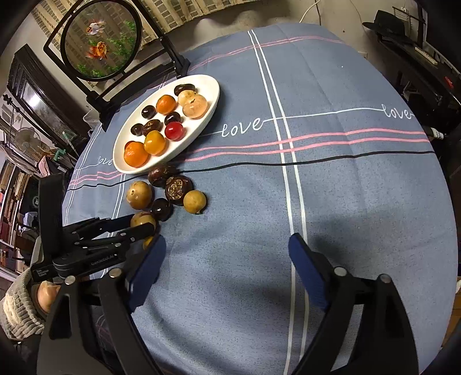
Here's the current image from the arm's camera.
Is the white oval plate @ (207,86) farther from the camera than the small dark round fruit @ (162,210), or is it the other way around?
The white oval plate.
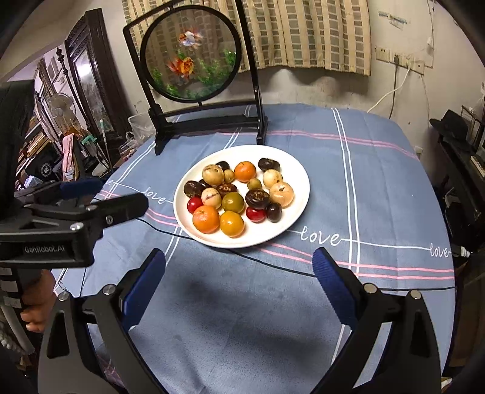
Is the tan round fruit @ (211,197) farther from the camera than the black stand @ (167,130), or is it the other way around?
The black stand.
